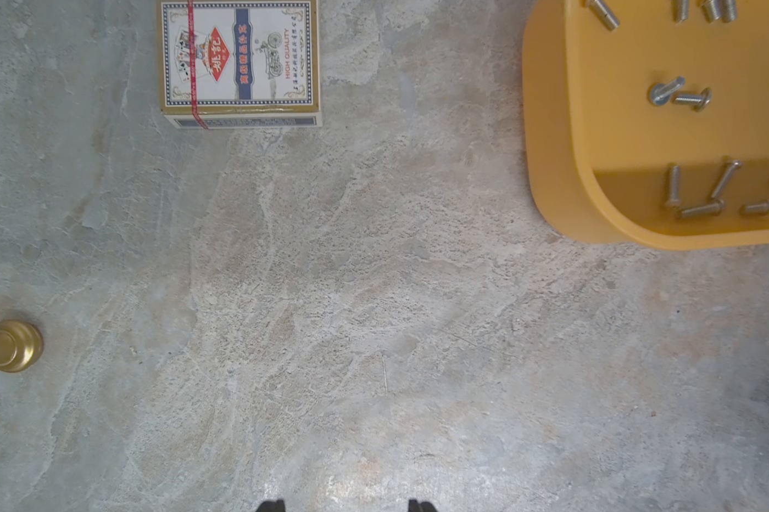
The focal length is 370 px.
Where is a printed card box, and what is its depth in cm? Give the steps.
Location: (240, 57)
Edge pixels: (161, 62), (318, 59)
Size in pixels = sqrt((318 - 161)^2 + (62 - 59)^2) = 157 px
Real size: about 8.4 cm
Depth = focal length * real size / size in pixels = 370 * 8.4 / 157 = 19.8 cm
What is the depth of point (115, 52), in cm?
21.6
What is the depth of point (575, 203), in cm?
17.4
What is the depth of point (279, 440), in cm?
22.6
